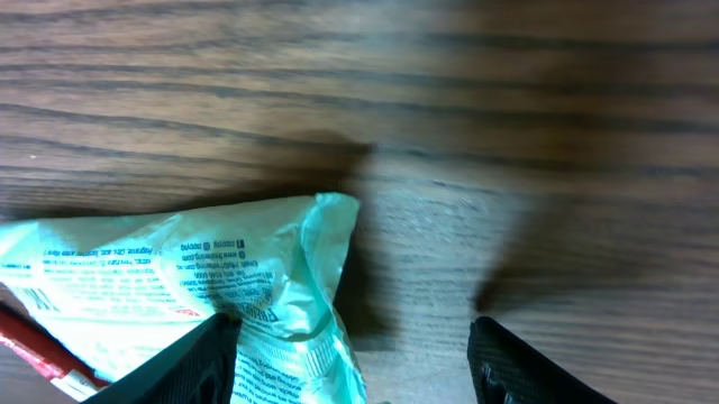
Q: With the least rotation, the arm should get the barcode off the edge of the image. Should the camera yaw left or right?
A: right
Q: Viewed in portrait after an anticlockwise quarter-turn, does the barcode lie toward the bottom or top?
A: bottom
